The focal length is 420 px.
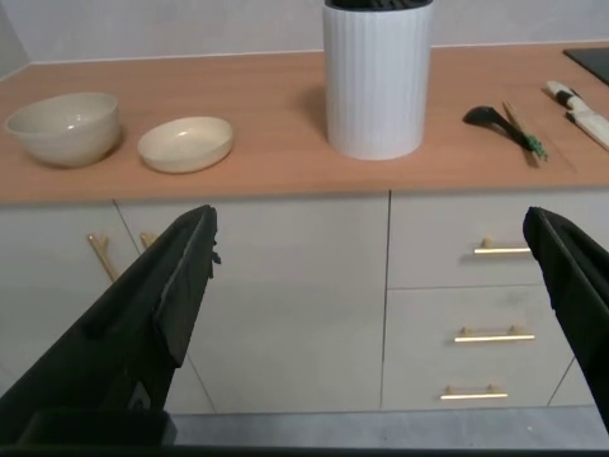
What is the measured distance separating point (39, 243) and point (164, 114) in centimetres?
27.6

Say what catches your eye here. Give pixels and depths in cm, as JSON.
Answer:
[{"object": "drawers", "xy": [458, 222], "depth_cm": 56.9}]

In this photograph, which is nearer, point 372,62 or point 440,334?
point 372,62

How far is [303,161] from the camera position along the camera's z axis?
56.4 cm

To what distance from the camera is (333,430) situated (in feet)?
3.284

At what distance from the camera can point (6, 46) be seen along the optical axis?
3.147 ft

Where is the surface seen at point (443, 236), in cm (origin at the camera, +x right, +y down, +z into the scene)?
(20.2, 1.2, 58.9)

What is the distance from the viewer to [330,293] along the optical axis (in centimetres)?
68.3

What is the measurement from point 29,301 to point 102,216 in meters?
0.276

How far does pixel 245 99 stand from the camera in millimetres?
772

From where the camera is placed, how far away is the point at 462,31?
3.009 ft

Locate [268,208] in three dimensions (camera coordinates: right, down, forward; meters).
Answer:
(-0.047, -0.027, 0.575)

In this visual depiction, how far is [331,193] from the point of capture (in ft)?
1.799

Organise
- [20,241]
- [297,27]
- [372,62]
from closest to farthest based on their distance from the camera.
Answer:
[372,62] → [20,241] → [297,27]

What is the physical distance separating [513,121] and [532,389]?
0.593 m

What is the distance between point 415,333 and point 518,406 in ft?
1.531

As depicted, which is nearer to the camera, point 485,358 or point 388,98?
point 388,98

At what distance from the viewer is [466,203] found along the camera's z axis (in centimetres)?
54.6
